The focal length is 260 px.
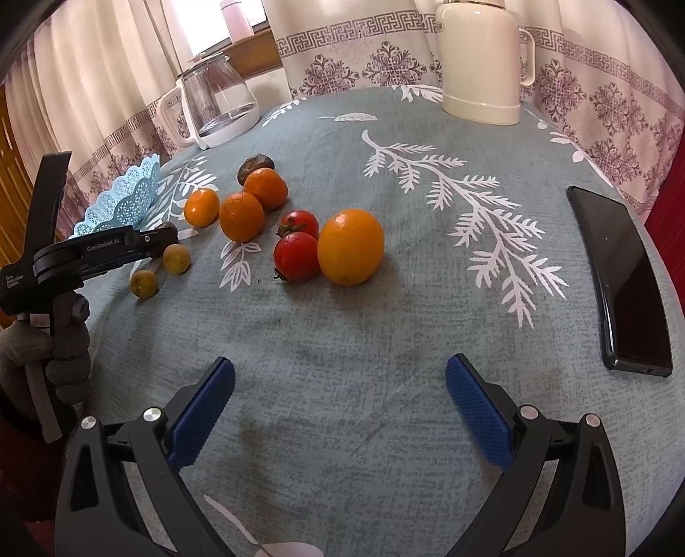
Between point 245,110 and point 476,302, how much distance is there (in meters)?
0.556

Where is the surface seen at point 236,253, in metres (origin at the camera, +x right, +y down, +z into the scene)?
(-0.082, -0.023, 0.196)

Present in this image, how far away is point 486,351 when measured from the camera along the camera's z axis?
110 millimetres

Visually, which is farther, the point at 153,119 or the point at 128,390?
the point at 153,119

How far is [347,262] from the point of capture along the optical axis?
13.6cm

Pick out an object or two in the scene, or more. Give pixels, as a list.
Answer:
- black phone (620, 279)

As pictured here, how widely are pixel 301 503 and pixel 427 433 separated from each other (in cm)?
6.2

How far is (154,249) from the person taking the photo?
0.201 m

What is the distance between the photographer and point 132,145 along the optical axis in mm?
623

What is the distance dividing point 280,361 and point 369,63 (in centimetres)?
62.2

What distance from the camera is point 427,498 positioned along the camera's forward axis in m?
0.074

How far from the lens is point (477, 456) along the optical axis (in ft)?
0.265

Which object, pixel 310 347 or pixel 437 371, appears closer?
pixel 437 371

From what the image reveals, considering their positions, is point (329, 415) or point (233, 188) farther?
point (233, 188)

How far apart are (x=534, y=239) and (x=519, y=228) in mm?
14

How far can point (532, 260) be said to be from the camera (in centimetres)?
13.3

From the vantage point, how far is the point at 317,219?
0.197 meters

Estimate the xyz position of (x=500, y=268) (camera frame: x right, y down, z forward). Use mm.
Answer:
(94, -8, 135)
